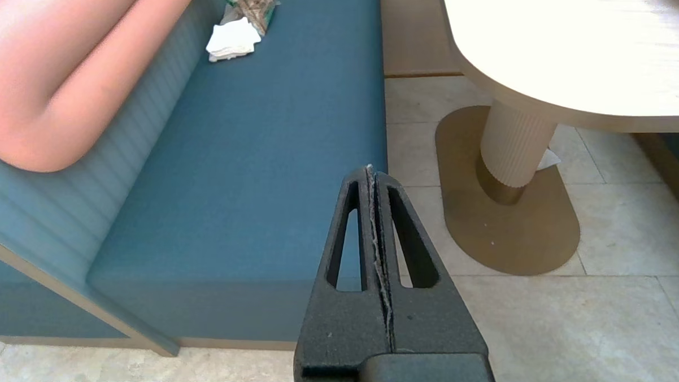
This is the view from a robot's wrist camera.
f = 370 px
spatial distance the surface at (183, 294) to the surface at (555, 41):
62.8 centimetres.
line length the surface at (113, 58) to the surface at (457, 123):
110.1 centimetres.
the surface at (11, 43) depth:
44.8 centimetres.
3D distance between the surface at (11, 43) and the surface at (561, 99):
62.7 centimetres.
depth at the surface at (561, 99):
32.6 centimetres.
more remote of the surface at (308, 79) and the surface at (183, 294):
The surface at (308, 79).
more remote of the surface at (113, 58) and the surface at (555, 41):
The surface at (113, 58).
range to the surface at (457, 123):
135.0 centimetres.
